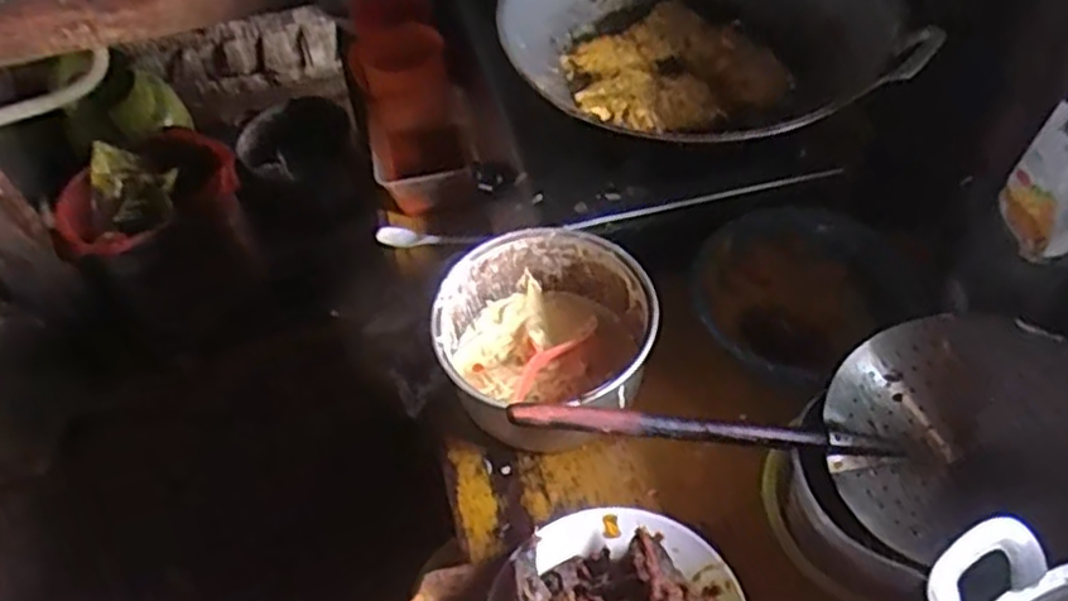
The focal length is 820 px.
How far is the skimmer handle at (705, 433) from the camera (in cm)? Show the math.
Endpoints: (506, 411), (901, 451)
True size ~ 31.6 cm
Size in pixels = sqrt((901 - 506)**2 + (451 - 411)**2) = 397 px
Depth = focal length * true size / size in pixels = 820 * 31.6 / 397 = 65.3 cm
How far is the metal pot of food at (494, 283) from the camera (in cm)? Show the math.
Endpoints: (430, 333), (660, 333)
True size ~ 22.5 cm
Size in pixels = 660 - 430 = 230 px
Depth = focal length * true size / size in pixels = 820 * 22.5 / 230 = 80.2 cm
